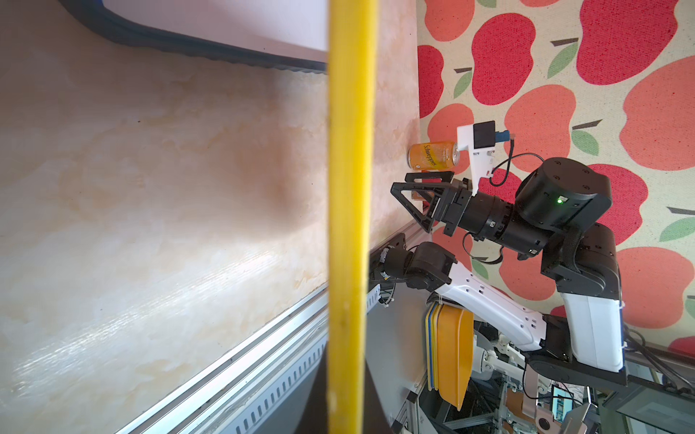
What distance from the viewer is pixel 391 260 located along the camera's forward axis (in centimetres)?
54.3

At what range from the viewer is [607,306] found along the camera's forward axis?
12.75 inches

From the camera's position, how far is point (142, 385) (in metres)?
0.242

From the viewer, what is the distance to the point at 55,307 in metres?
0.194

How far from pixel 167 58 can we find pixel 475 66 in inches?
26.65

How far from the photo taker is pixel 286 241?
360 millimetres

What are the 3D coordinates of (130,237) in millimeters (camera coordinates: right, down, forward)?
(-198, 22, 225)

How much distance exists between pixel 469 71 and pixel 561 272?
546 mm

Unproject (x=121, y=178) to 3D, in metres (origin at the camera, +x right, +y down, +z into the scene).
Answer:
(-0.199, -0.029, 0.218)

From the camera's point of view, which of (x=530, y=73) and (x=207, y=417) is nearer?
(x=207, y=417)

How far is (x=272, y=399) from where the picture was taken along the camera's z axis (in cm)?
36.3

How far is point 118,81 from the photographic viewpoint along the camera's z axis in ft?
0.693

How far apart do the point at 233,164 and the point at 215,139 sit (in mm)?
32

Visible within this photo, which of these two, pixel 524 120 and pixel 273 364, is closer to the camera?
pixel 273 364

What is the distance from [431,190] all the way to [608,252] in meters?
0.213

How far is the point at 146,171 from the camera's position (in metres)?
0.230

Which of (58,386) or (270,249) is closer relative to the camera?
(58,386)

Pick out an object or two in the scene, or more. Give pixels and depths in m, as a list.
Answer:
- orange drink can [432,154]: 0.594 m
